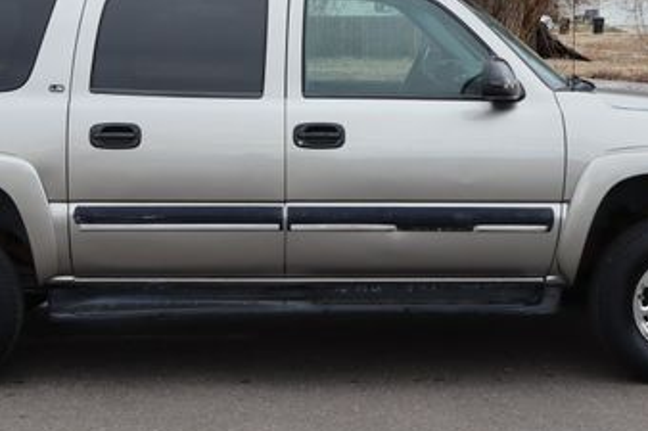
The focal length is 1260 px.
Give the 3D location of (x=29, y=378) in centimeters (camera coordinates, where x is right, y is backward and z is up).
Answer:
(-144, -610, -80)

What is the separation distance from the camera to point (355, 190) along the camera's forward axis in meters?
5.68

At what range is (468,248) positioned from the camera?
579 cm

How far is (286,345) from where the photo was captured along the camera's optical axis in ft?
22.1

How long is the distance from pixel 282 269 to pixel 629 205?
1657mm

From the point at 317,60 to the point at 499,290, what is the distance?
137cm

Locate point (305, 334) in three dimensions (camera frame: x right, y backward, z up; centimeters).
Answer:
(-10, -699, -66)

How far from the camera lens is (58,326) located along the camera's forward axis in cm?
712

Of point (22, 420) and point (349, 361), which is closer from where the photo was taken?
point (22, 420)

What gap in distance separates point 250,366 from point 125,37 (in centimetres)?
177

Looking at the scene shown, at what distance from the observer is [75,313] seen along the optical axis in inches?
226

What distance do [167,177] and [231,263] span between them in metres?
0.51

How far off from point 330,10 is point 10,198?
1723 mm

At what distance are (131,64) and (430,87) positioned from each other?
4.55 ft

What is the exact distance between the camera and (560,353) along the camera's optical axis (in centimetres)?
659

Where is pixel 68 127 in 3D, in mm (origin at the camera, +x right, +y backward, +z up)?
(-1159, -5627, 399)

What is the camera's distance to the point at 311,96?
18.8 feet

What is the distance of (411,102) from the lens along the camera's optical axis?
5.74 metres

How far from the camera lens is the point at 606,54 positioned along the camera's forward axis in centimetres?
3508
